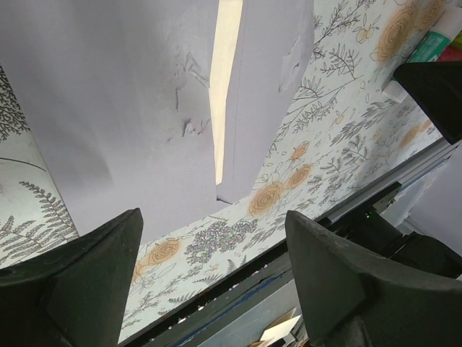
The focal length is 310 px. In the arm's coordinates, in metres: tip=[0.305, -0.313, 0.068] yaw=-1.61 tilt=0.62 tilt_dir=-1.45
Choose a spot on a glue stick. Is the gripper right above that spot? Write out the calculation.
Glue stick: pixel (451, 23)
Going straight down, the gripper lands at: (162, 159)
Offset right in the image ≈ 0.273 m
Offset up in the image ≈ 0.027 m
Image right, in the arm's axes = (cos(yaw), sin(yaw)) = (cos(-1.61), sin(-1.61)) = (-0.039, -0.999)
Image up, in the arm's axes = (-sin(yaw), cos(yaw)) = (0.999, -0.039)
Move = offset right * image right + offset up * image up = 0.273 * (-0.039, -0.999) + 0.027 * (0.999, -0.039) = (0.016, -0.274) m
Target = tip + move = (0.305, -0.313) + (0.016, -0.274) = (0.321, -0.587) m
Length of the move = sqrt(0.016^2 + (-0.274)^2) = 0.274 m
Lined up (within 0.02 m)? 0.274 >= 0.02, so no
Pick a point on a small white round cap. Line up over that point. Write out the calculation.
Small white round cap: pixel (393, 90)
Going straight down, the gripper lands at: (162, 159)
Offset right in the image ≈ 0.243 m
Offset up in the image ≈ -0.031 m (measured parallel to the ground, though from here the point appears above the landing spot)
Image right, in the arm's axes = (cos(yaw), sin(yaw)) = (cos(-1.61), sin(-1.61)) = (-0.039, -0.999)
Image up, in the arm's axes = (-sin(yaw), cos(yaw)) = (0.999, -0.039)
Move = offset right * image right + offset up * image up = 0.243 * (-0.039, -0.999) + (-0.031) * (0.999, -0.039) = (-0.040, -0.242) m
Target = tip + move = (0.305, -0.313) + (-0.040, -0.242) = (0.265, -0.555) m
Length of the move = sqrt((-0.040)^2 + (-0.242)^2) = 0.245 m
Lined up before the move (within 0.02 m)? 0.245 >= 0.02, so no
